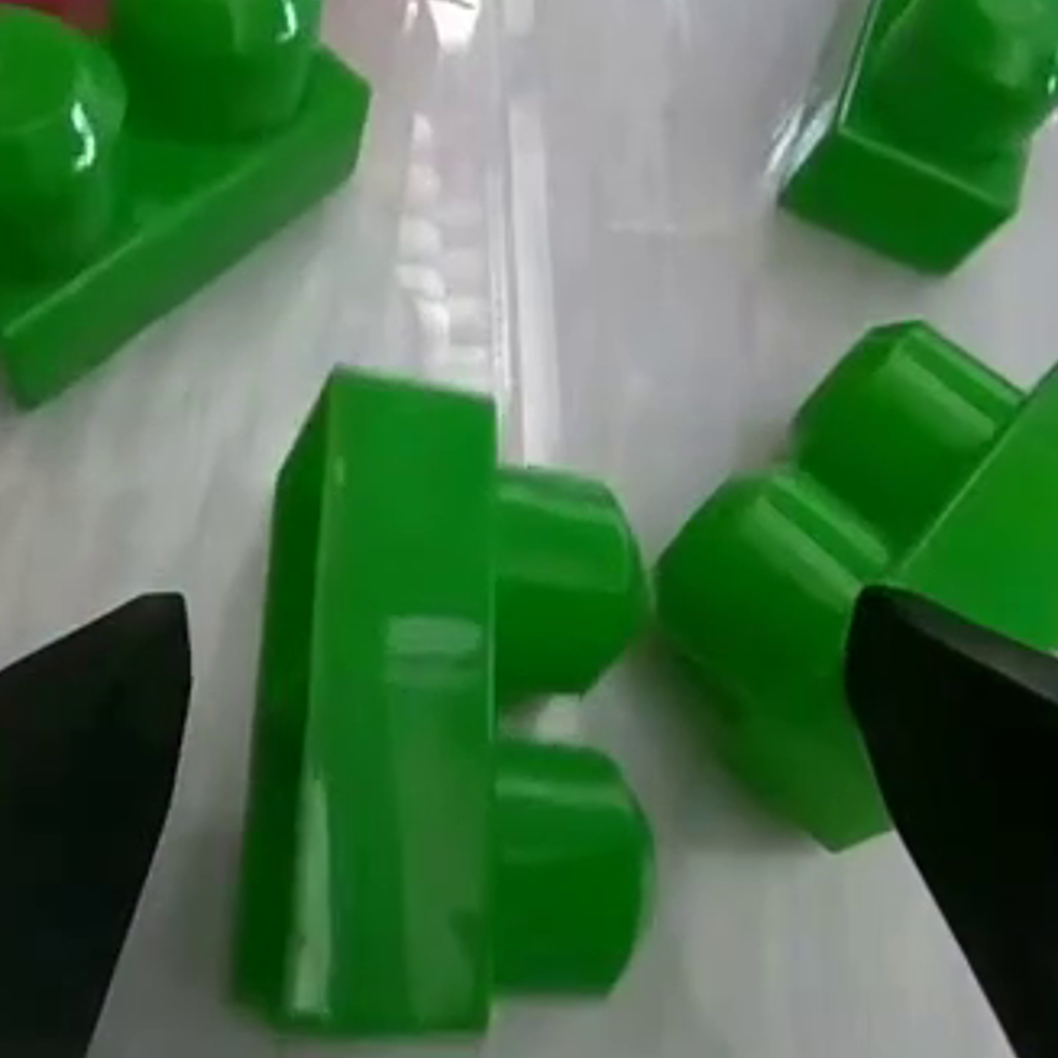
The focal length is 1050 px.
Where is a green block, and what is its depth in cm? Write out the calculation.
Position in the image: (82, 173)
Edges: (25, 10), (218, 270)
Size in the image = √((218 - 25)² + (270 - 10)²) = 324 px
Real size ≈ 3.8 cm
Distance = focal length · real size / size in the image = 1050 · 3.8 / 324 = 12.3 cm
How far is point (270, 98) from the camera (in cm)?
12.9
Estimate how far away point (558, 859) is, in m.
0.096
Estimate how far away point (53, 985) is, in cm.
7.7
